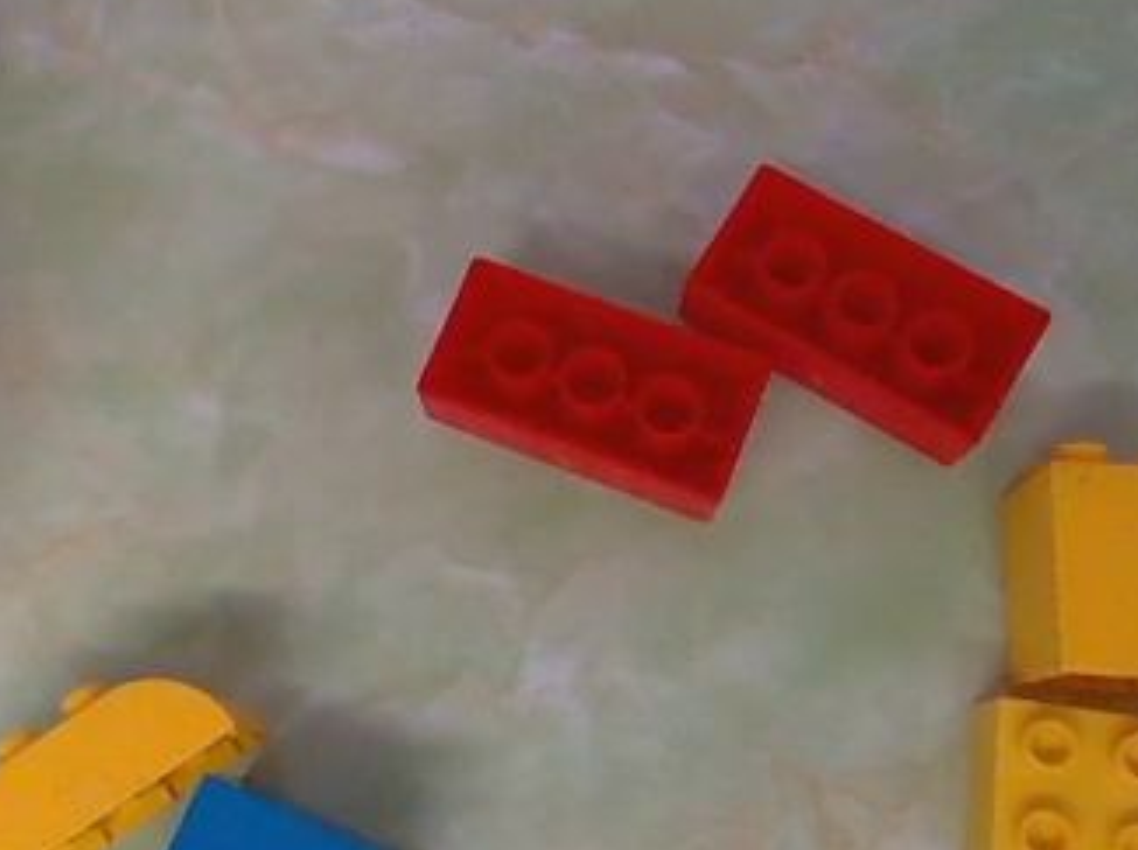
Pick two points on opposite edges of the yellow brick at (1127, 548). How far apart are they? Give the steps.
Actual span ≈ 4.0 cm
Opposite edges: (1127, 463), (1127, 687)
Apparent span = 687 − 463 = 224 px
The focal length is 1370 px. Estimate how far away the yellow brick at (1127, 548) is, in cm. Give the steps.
Distance = focal length × actual span ÷ apparent span = 1370 × 4.0 ÷ 224 = 24.5 cm
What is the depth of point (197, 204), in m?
0.320
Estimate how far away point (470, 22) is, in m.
0.324
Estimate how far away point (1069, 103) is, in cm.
30.0
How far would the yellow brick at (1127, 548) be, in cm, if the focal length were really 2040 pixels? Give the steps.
Distance = focal length × actual span ÷ apparent span = 2040 × 4.0 ÷ 224 = 36.4 cm
